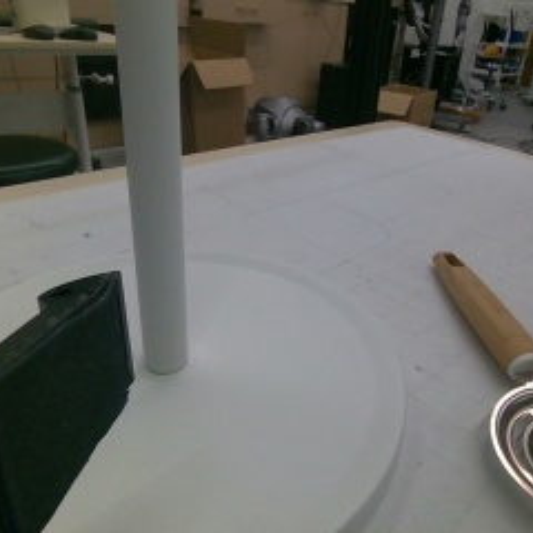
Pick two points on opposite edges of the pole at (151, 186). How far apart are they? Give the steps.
Actual span ~ 1.7 cm
Edges: (130, 188), (181, 185)
Span in the image = sqrt((181 - 130)**2 + (188 - 185)**2) = 51 px
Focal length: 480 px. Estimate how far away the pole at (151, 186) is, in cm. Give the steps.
Distance = focal length * actual span / span in the image = 480 * 1.7 / 51 = 16.0 cm
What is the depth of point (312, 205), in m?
0.417
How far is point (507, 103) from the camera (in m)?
4.914
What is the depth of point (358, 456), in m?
0.176
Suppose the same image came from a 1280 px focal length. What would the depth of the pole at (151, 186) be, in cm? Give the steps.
Distance = focal length * actual span / span in the image = 1280 * 1.7 / 51 = 42.7 cm
